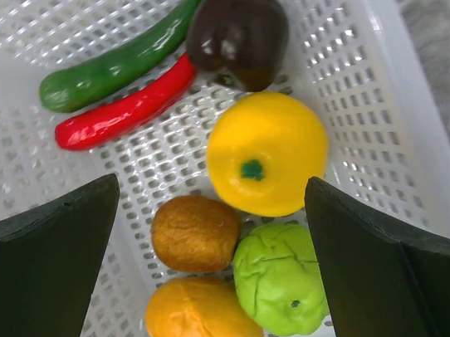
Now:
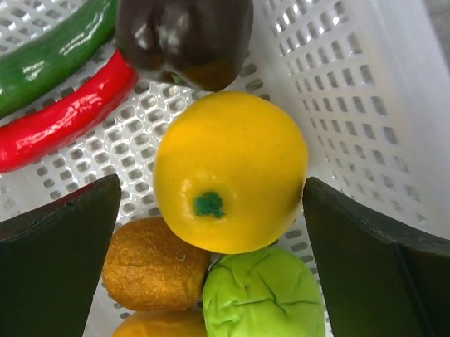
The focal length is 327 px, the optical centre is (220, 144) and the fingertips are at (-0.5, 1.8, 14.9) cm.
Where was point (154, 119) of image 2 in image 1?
[202, 116]
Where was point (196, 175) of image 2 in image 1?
[243, 147]
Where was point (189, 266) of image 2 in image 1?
[226, 231]
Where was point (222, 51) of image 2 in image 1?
[265, 58]
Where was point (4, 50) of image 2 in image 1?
[91, 55]
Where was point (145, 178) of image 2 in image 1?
[190, 163]
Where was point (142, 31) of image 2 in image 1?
[209, 41]
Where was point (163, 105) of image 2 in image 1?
[211, 105]
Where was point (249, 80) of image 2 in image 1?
[281, 87]
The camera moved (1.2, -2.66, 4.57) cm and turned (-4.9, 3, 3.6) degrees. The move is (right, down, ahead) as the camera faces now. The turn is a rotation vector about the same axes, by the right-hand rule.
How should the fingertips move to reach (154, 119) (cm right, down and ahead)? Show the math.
Match in image 1: (202, 116)
Lens distortion: small
With the camera's turn undone = (202, 116) rotated by (4.9, -3, -3.6) degrees = (182, 89)
Parallax in y = 89 - 119 = -30 px
Pixels from centre = 89 - 144 = -55 px
Depth = (focal length * move down - pixels from centre * move ahead) / parallax = (327 * (-2.66) - (-55) * 4.57) / (-30) = (-869.82 - (-251.35)) / (-30) = -618.47 / (-30) = 20.6 cm
Right of the camera = (x - centre x) * depth / focal length = (154 - 220) * 20.6 / 327 = -4.2 cm
Down from the camera = (y - centre y) * depth / focal length = (119 - 144) * 20.6 / 327 = -1.6 cm
From the fingertips = (right, down, depth) - fingertips = (-4.2, -1.6, 20.6) - (-0.5, 1.8, 14.9) = (-3.7, -3.4, 5.7) cm
Between the fingers? no
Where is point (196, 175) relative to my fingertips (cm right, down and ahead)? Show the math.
Match in image 1: (243, 147)
Lens distortion: small
With the camera's turn undone = (243, 147) rotated by (4.9, -3, -3.6) degrees = (225, 118)
Parallax in y = 118 - 175 = -57 px
Pixels from centre = 118 - 144 = -26 px
Depth = (focal length * move down - pixels from centre * move ahead) / parallax = (327 * (-2.66) - (-26) * 4.57) / (-57) = (-869.82 - (-118.82)) / (-57) = -751 / (-57) = 13.2 cm
Right of the camera = (x - centre x) * depth / focal length = (196 - 220) * 13.2 / 327 = -1.0 cm
Down from the camera = (y - centre y) * depth / focal length = (175 - 144) * 13.2 / 327 = 1.3 cm
From the fingertips = (right, down, depth) - fingertips = (-1.0, 1.3, 13.2) - (-0.5, 1.8, 14.9) = (-0.5, -0.5, -1.7) cm
Between the fingers? maybe
